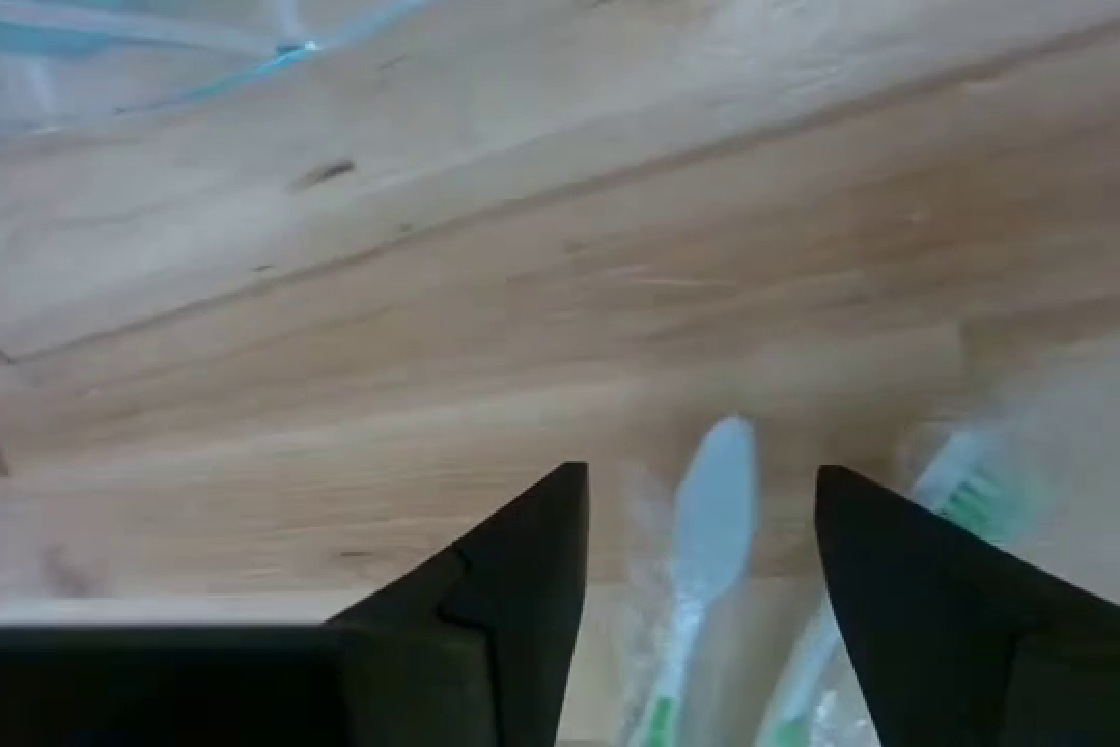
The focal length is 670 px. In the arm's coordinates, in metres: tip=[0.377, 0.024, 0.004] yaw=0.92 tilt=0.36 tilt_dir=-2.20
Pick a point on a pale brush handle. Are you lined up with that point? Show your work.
Pale brush handle: at (706, 517)
Spot straight below the gripper: (724, 452)
Offset right in the image ~ -0.003 m
Offset up in the image ~ -0.015 m
Image right, in the arm's axes = (cos(yaw), sin(yaw)) = (cos(0.92), sin(0.92)) = (0.606, 0.796)
Image up, in the arm's axes = (-sin(yaw), cos(yaw)) = (-0.796, 0.606)
Move = offset right * image right + offset up * image up = -0.003 * (0.606, 0.796) + (-0.015) * (-0.796, 0.606) = (0.010, -0.011) m
New position = tip + move = (0.377, 0.024) + (0.010, -0.011) = (0.387, 0.013) m
Distance to move = sqrt(0.010**2 + (-0.011)**2) = 0.015 m
Lined up (within 0.02 m)? 0.015 < 0.02, so yes
